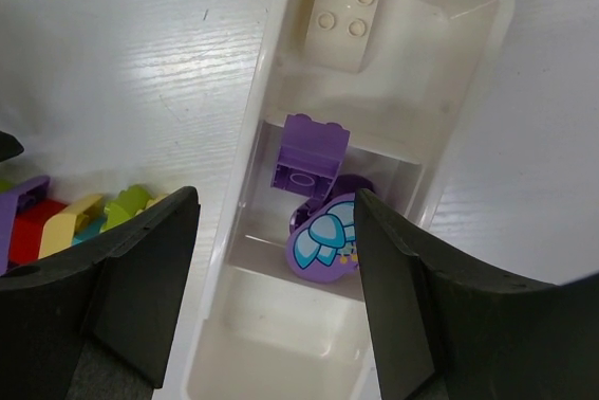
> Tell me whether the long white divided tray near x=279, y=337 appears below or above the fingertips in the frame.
Below
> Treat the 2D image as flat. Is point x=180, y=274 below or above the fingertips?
Below
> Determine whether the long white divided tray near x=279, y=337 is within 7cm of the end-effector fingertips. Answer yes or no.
No
